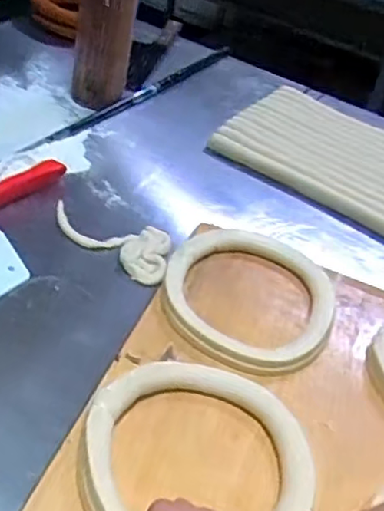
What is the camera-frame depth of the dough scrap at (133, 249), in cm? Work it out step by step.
Edge pixels: (55, 217), (170, 251)
Physical size parallel to the image plane ≈ 13.1 cm
Size in pixels = √((170 − 55)² + (251 − 217)²) = 120 px
Focal length ≈ 620 px
Depth = focal length × physical size / size in pixels = 620 × 13.1 / 120 = 67.7 cm
